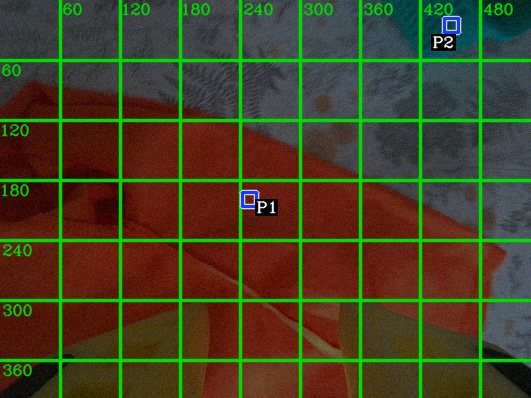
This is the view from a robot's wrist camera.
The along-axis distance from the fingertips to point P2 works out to 13.0in.
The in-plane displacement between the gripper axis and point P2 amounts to 7.8in to the right and 3.6in up.
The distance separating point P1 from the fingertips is 7.9in.
